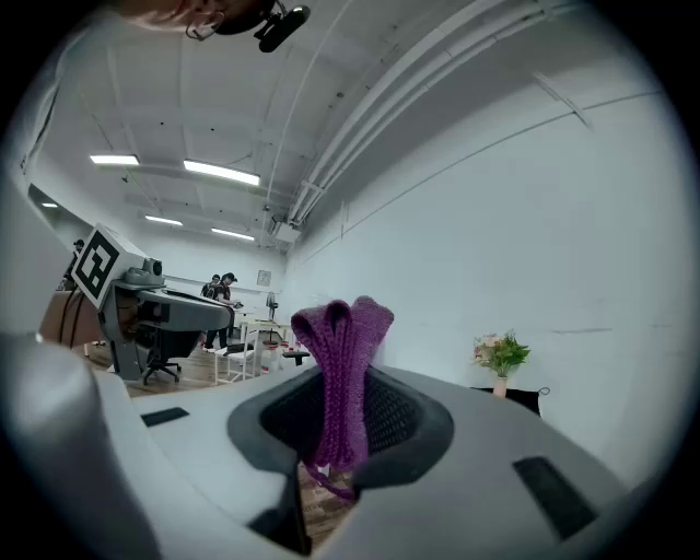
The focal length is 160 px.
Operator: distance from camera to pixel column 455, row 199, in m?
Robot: 0.913
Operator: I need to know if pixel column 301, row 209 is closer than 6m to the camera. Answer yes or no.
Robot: Yes.
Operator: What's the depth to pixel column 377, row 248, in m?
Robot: 1.532
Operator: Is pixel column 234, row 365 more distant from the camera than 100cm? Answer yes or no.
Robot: Yes.
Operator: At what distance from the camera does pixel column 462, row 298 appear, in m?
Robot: 0.815
